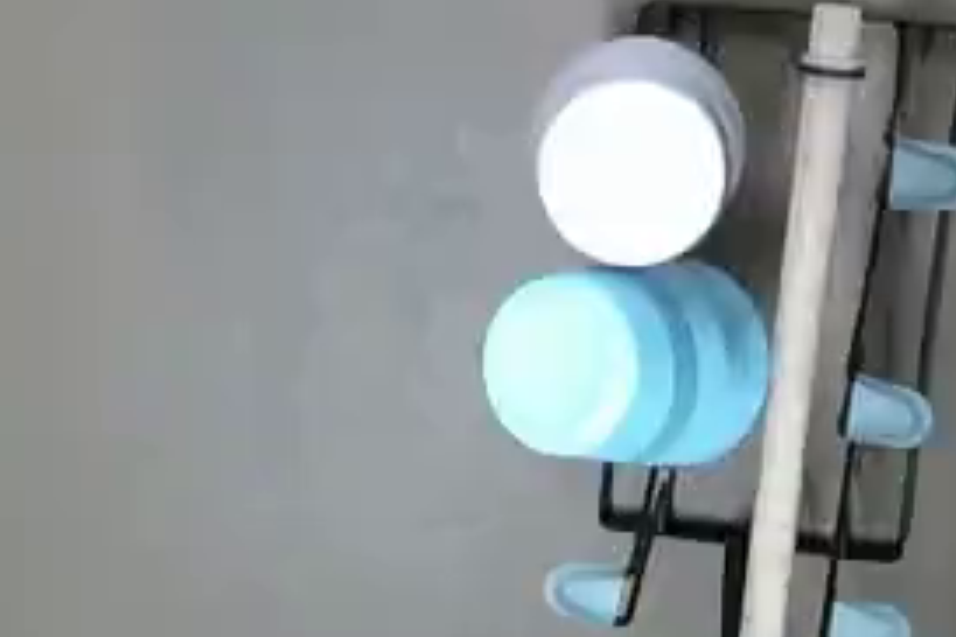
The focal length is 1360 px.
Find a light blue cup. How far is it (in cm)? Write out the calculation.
Position in the image: (607, 365)
Edge pixels: (625, 271), (625, 463)
Span in pixels = 463 - 271 = 192 px
Actual span ≈ 6.1 cm
Distance = focal length × actual span / span in pixels = 1360 × 6.1 / 192 = 43.2 cm
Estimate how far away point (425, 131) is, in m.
0.578
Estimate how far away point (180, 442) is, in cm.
61.9
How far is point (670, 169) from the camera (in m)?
0.398
